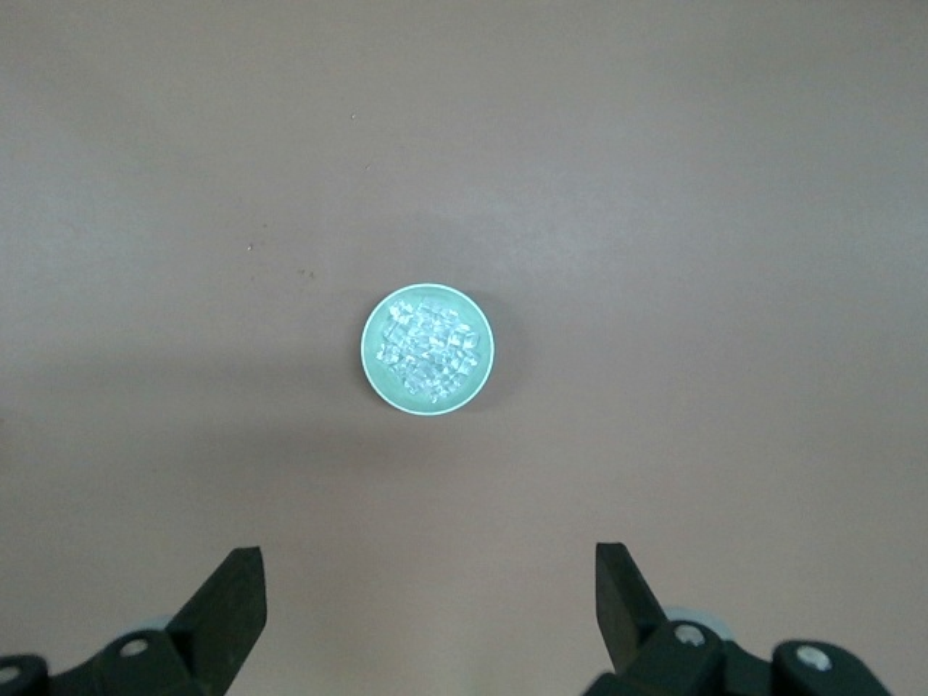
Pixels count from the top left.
Input: Report fingertip-to-ice range.
(A) 20.3 centimeters
(B) 44.1 centimeters
(C) 96.1 centimeters
Output: (B)
